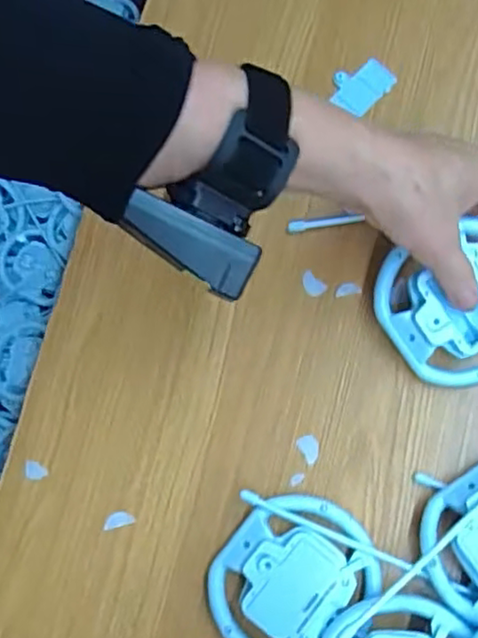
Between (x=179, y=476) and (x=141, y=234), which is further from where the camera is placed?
(x=179, y=476)

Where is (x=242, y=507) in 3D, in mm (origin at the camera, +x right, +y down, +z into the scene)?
(2, 125, 408)

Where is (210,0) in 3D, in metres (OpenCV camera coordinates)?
(-0.019, -0.251, 0.556)

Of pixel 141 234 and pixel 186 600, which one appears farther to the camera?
pixel 186 600

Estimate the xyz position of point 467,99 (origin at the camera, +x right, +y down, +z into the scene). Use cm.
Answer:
(16.7, -15.6, 46.6)

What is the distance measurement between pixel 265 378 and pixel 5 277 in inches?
26.07

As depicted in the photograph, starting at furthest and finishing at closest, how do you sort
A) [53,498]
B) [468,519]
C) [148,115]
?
[53,498]
[468,519]
[148,115]

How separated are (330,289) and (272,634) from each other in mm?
226

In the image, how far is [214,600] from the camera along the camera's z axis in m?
0.377

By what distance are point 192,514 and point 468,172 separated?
0.882 ft

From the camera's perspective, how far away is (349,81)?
1.576 feet

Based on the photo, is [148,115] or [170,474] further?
[170,474]

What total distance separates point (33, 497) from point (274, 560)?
0.169m

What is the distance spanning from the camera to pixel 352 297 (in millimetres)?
432

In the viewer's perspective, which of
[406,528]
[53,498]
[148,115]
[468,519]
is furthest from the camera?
[53,498]

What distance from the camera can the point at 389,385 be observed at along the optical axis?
0.410 m

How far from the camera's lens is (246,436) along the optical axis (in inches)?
16.49

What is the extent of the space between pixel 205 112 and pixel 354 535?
0.253m

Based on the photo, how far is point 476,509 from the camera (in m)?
0.345

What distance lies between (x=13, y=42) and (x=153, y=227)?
9.3 cm

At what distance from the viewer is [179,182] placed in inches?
12.81

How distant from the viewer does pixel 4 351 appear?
0.909m

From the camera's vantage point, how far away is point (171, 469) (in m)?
0.421
